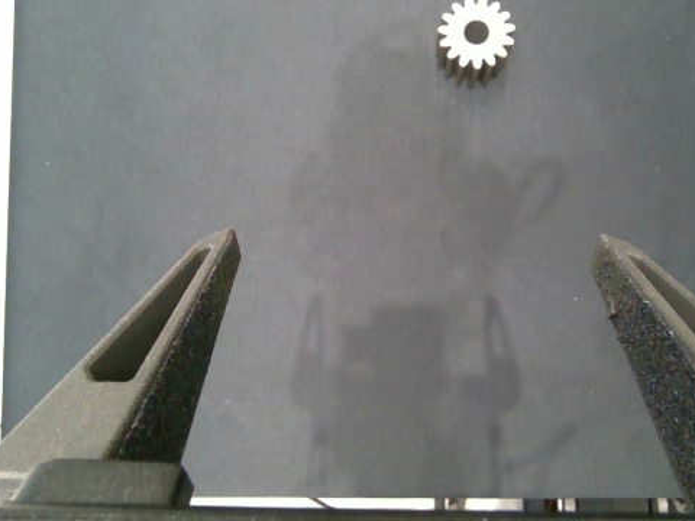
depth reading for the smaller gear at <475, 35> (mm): 268
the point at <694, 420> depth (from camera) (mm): 79
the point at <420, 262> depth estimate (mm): 277
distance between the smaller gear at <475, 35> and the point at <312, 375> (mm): 221
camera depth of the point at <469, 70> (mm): 270
